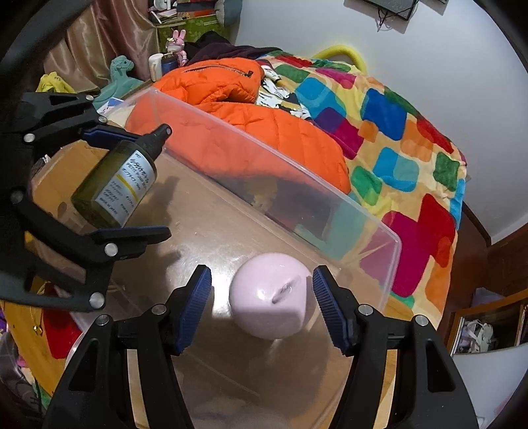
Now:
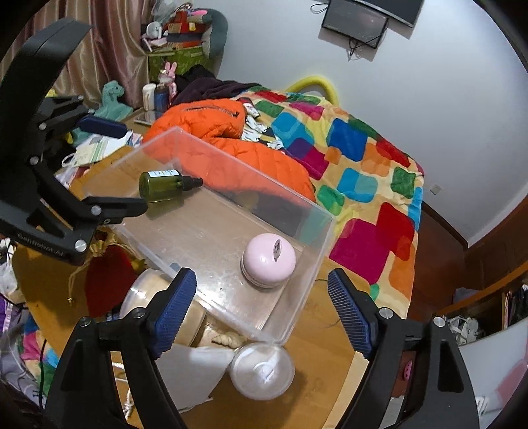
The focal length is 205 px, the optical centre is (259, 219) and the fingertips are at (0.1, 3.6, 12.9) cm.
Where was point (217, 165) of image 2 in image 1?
[217, 141]
